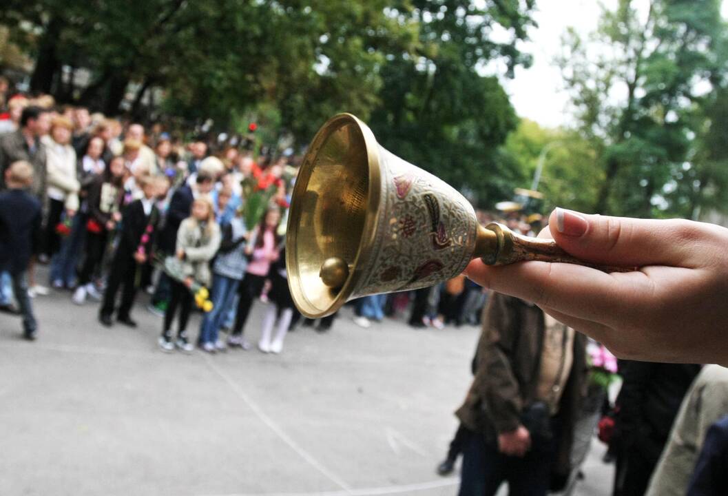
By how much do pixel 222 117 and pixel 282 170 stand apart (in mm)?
14439

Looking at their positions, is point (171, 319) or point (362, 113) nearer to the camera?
point (171, 319)

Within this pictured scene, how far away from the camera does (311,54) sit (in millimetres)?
17281

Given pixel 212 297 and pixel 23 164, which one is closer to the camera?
pixel 23 164

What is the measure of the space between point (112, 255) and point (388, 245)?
23.7 feet

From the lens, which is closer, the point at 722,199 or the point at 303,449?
the point at 303,449

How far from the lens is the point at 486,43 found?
2395cm

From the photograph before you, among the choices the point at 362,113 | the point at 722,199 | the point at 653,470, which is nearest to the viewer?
the point at 653,470

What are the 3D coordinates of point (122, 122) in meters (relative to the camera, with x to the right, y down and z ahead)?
(-5.81, -3.01, 15.36)

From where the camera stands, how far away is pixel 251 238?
8062mm

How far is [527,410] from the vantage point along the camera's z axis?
3.74m

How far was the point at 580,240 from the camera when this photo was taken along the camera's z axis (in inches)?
55.2

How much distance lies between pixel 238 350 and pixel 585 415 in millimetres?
4557

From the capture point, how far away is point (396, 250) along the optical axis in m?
1.29

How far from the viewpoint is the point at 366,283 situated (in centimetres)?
128

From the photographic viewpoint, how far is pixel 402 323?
1288 cm

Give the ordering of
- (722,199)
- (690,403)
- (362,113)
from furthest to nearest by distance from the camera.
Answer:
(722,199), (362,113), (690,403)

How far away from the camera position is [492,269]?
146 cm

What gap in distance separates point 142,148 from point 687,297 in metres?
8.58

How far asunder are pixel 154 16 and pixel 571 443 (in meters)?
15.4

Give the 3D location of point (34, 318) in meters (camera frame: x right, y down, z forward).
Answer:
(-3.38, 0.73, 6.57)

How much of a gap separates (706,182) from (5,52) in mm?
28572

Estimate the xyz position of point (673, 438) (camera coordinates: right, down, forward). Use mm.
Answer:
(1572, 968, 3248)
